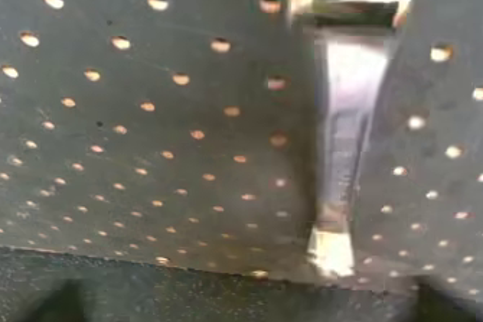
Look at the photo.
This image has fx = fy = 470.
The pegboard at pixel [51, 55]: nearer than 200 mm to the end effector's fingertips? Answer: yes
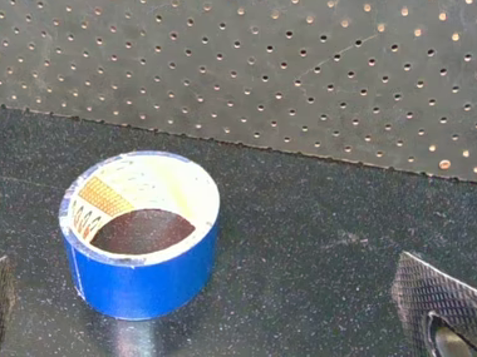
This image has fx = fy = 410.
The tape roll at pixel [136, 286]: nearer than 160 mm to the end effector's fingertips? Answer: yes
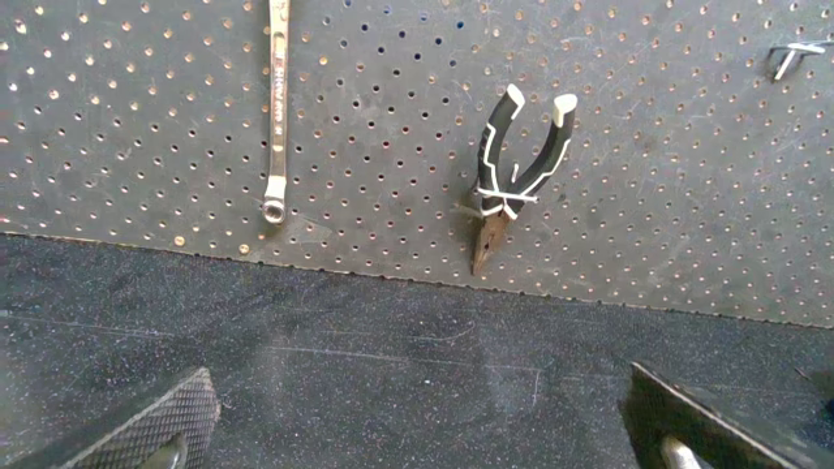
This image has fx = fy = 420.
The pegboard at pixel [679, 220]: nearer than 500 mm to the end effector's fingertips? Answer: yes
